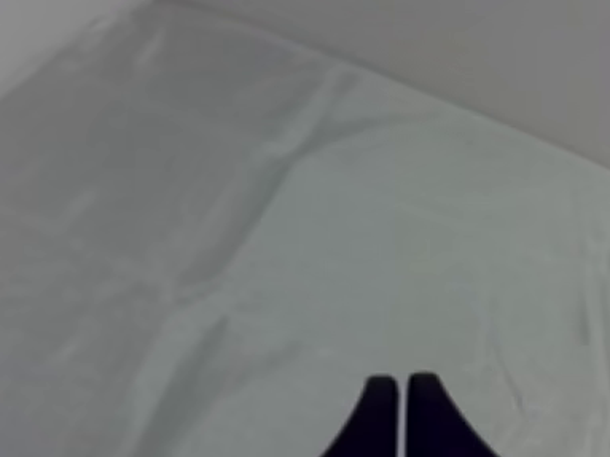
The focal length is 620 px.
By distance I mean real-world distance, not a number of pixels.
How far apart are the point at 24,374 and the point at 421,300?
9.64 inches

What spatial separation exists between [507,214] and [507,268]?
0.068 meters

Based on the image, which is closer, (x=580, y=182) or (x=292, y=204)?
(x=292, y=204)

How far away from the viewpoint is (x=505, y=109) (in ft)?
2.013

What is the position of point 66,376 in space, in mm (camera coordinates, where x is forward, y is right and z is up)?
(300, -127, -76)

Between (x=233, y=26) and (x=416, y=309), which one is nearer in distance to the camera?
(x=416, y=309)

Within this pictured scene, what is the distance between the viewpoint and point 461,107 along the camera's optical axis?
2.025 feet

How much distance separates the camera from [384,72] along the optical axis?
63.1 centimetres

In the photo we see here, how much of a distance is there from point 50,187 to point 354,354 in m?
0.238

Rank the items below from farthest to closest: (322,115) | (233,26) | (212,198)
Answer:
(233,26), (322,115), (212,198)

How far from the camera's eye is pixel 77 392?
294 mm

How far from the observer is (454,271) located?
1.371ft

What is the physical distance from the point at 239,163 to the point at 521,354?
244 millimetres

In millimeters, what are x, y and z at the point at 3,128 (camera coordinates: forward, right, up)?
(442, -240, 79)

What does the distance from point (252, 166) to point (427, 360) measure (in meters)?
0.199

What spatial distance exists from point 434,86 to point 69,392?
47.9cm

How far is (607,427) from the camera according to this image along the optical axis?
1.100 feet

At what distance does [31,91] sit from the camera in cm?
48.3

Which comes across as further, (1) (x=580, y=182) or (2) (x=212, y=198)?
(1) (x=580, y=182)

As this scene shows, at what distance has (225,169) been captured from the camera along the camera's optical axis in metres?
0.454

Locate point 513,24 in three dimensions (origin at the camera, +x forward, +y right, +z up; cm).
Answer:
(56.8, 20.4, 20.6)

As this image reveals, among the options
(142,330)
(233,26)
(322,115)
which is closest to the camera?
(142,330)

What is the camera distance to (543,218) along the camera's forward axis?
0.496 meters
